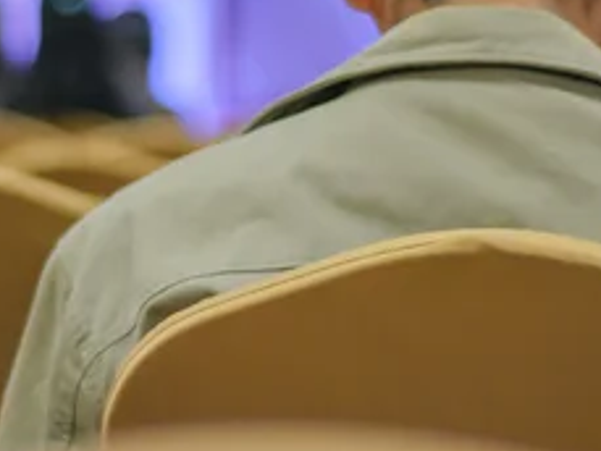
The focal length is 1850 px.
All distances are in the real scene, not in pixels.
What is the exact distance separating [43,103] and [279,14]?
10.4 feet

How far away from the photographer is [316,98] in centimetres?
124

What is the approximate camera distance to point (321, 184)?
112 cm

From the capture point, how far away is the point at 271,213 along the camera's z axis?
43.7 inches

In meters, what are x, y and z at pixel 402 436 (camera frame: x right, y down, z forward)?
(0.05, 0.09, 0.83)

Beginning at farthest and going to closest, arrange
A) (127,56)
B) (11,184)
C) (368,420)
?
(127,56) → (11,184) → (368,420)

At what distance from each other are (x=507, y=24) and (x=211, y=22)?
6.86 meters

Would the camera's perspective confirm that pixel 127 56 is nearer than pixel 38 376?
No

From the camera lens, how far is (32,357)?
118 centimetres

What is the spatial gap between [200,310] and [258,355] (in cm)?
4

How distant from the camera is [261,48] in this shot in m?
8.28

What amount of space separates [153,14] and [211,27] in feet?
1.29

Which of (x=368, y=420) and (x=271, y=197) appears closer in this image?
(x=368, y=420)

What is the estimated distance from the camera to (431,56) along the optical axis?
1194 mm

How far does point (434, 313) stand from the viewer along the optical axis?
32.5 inches

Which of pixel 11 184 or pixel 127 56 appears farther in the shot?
pixel 127 56

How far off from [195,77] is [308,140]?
6.93 metres

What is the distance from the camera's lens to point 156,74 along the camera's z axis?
791 centimetres

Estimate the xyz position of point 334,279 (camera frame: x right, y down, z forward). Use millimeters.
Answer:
(15, 24, 837)

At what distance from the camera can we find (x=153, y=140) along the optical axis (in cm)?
335

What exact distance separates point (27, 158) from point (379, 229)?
1.38 m

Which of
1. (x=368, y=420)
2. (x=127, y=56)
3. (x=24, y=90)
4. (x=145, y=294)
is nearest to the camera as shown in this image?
(x=368, y=420)

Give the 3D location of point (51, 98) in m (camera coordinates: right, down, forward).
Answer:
(-0.70, -0.36, 5.19)
